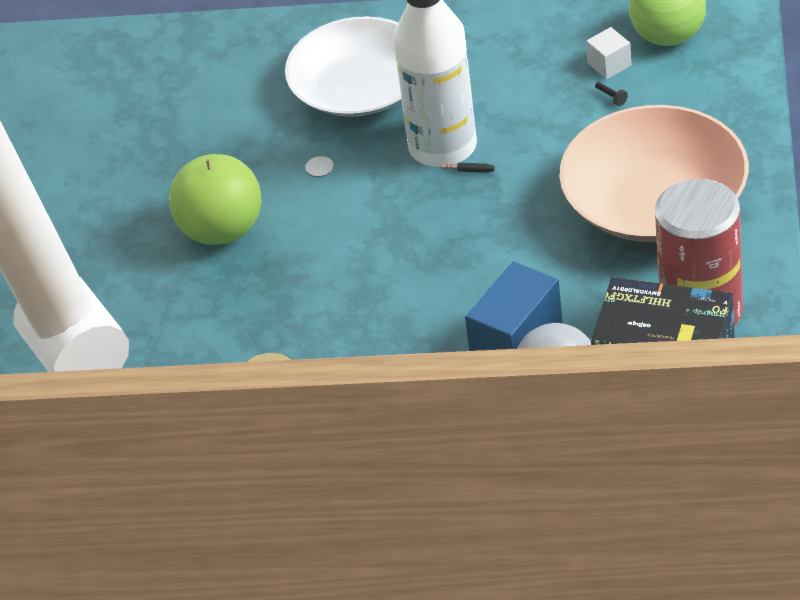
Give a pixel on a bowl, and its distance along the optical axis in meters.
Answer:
(646, 163), 2.658 meters

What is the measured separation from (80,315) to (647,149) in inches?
21.47

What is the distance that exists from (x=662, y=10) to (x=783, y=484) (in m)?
1.02

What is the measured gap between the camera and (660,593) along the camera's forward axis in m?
1.84

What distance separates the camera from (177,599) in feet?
6.08

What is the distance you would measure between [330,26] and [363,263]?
0.28 m

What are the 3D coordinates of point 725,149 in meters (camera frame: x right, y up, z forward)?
(0.272, 0.126, 2.628)

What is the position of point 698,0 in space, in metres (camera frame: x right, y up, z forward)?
(0.259, 0.260, 2.732)

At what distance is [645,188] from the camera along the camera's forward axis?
103.90 inches

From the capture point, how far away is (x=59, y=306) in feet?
7.76

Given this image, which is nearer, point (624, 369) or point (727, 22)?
point (624, 369)

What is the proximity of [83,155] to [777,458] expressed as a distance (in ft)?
3.70

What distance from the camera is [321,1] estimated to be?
4228mm

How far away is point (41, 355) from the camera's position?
2.40 metres

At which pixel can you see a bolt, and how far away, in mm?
(616, 96), 2709 mm

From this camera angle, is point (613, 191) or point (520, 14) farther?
point (520, 14)

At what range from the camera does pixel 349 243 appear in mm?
2635

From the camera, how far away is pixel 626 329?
90.74 inches

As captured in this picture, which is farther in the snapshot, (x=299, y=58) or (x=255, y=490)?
(x=299, y=58)
